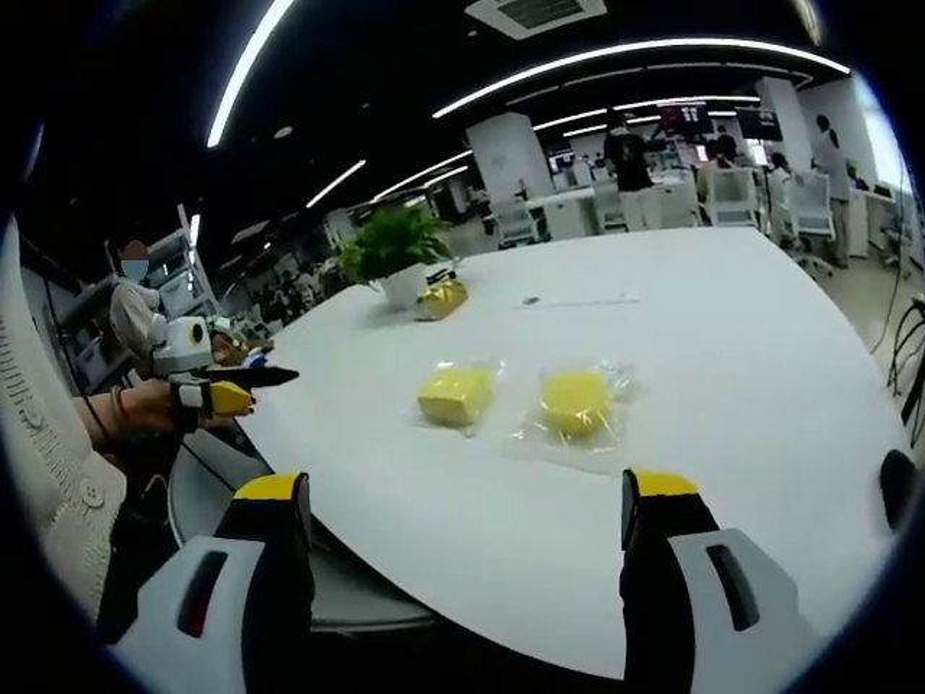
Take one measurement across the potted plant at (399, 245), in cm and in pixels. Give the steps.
Actual size ≈ 28.5 cm
Edges: (370, 286), (422, 214)
Apparent size = √((422 − 370)² + (286 − 214)²) = 89 px
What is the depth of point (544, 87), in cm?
380.4
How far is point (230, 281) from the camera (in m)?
4.436
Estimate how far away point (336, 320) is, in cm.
130.1
